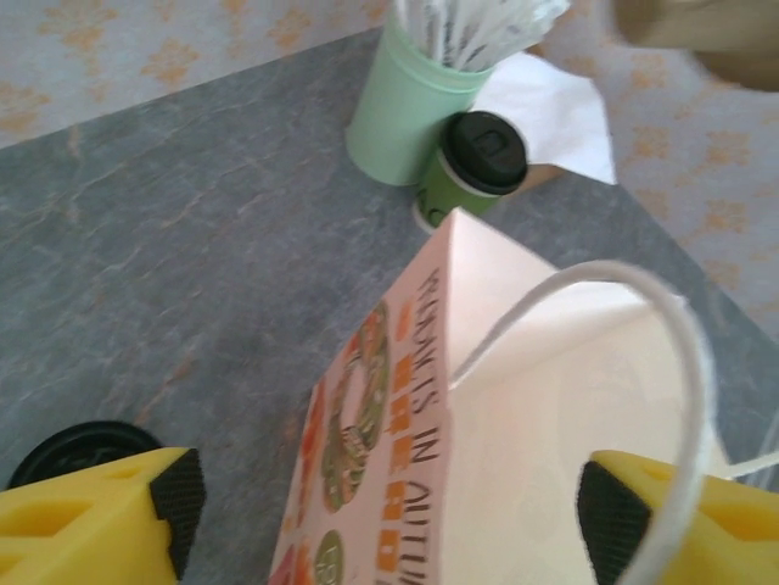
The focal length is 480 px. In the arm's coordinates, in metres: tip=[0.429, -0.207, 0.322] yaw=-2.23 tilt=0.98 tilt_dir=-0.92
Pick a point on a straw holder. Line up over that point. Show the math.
Straw holder: pixel (408, 104)
Spot straight below the gripper: (249, 522)
Gap right in the picture ≈ 0.090 m
Gap up in the picture ≈ 0.341 m
Picture right, in the arm's axes = (cos(yaw), sin(yaw)) = (cos(-2.23), sin(-2.23)) = (-0.612, -0.790)
Picture up, in the arm's axes = (-sin(yaw), cos(yaw)) = (0.790, -0.612)
Move = gap right × picture right + gap up × picture up = 0.090 × (-0.612, -0.790) + 0.341 × (0.790, -0.612) = (0.214, -0.280) m
Goal = tip + move = (0.429, -0.207) + (0.214, -0.280) = (0.643, -0.487) m
Distance to move = √(0.214² + (-0.280)²) = 0.352 m
Lined up to begin with (within 0.02 m)? 0.352 ≥ 0.02, so no
